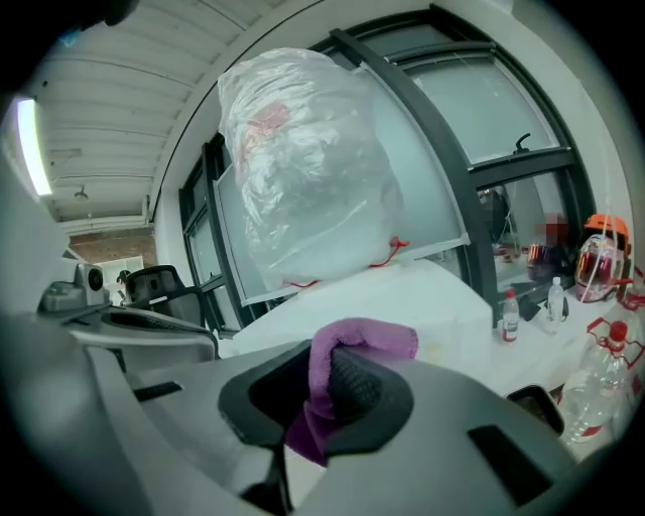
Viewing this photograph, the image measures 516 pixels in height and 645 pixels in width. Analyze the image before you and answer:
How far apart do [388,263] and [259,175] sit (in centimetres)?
20.1

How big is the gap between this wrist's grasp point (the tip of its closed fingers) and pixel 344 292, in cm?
7.7

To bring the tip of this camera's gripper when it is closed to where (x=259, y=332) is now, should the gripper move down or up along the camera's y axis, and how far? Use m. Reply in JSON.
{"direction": "down", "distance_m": 0.030}

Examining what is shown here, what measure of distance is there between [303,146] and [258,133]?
0.243ft

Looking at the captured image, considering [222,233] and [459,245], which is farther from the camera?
[222,233]

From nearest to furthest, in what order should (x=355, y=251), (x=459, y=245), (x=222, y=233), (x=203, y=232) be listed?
(x=355, y=251), (x=459, y=245), (x=222, y=233), (x=203, y=232)

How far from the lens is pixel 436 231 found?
1.936 feet

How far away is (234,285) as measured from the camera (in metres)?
1.224

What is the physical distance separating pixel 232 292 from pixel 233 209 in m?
0.722

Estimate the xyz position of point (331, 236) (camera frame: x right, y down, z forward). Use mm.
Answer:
(9, -28, 160)

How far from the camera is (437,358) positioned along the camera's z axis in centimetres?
8.0

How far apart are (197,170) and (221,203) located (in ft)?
3.083

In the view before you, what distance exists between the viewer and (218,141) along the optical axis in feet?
3.994

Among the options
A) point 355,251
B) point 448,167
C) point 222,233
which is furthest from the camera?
point 222,233

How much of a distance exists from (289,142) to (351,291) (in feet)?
0.598

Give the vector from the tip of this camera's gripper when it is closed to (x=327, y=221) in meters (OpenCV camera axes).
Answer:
(0.011, -0.096, 0.048)

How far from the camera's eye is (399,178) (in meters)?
0.622

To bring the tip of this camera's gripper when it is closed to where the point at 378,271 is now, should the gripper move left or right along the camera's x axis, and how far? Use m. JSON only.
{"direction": "right", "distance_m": 0.078}

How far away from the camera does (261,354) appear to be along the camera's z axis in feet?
0.263

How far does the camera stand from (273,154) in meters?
0.148

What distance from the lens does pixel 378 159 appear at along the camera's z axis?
14.5 centimetres

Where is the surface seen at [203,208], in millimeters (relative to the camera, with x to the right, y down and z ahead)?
(-1248, -570, 1297)

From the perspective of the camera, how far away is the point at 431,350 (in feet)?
0.270

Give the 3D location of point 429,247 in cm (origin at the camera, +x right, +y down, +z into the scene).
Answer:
(49.4, -7.0, 61.7)

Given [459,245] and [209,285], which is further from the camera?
[209,285]

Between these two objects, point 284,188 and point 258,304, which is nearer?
point 284,188

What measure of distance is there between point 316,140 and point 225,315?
6.840 feet
